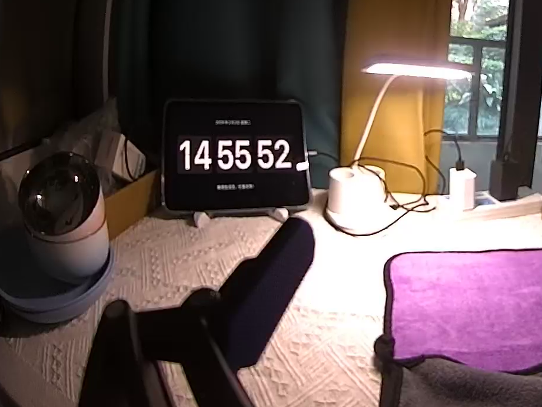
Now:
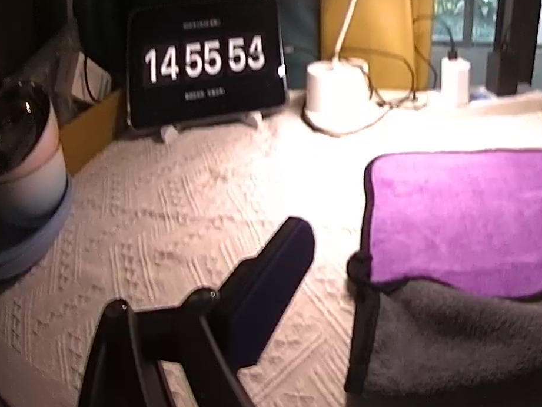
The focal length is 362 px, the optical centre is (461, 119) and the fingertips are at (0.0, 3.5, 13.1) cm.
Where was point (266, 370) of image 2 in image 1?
out of view
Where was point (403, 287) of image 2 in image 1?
[421, 363]
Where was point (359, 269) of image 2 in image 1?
[384, 349]
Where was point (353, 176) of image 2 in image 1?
[374, 272]
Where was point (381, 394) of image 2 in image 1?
out of view
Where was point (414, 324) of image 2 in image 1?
[430, 391]
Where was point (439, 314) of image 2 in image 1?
[450, 383]
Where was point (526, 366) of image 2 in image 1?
out of view
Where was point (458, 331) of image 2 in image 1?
[466, 395]
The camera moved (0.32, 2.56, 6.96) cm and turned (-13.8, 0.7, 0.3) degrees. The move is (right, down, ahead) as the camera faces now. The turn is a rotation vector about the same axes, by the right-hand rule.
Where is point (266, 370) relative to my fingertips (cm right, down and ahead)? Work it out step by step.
Same point in image 1: out of view, so can't triangulate
Depth ≈ 15.4 cm
Right of the camera ≈ -11.7 cm
Down from the camera ≈ 15.0 cm
From the fingertips = (right, down, depth) − fingertips = (-11.7, 15.0, 15.4) − (0.0, 3.5, 13.1) = (-11.7, 11.5, 2.3) cm
Would the fingertips close on that exact spot? no
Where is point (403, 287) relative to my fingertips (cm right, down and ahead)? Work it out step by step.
Same point in image 1: (421, 363)
Lens distortion: too large to triangulate
Depth ≈ 21.7 cm
Right of the camera ≈ -3.8 cm
Down from the camera ≈ 11.0 cm
From the fingertips = (right, down, depth) − fingertips = (-3.8, 11.0, 21.7) − (0.0, 3.5, 13.1) = (-3.8, 7.5, 8.6) cm
Would the fingertips close on that exact spot? no
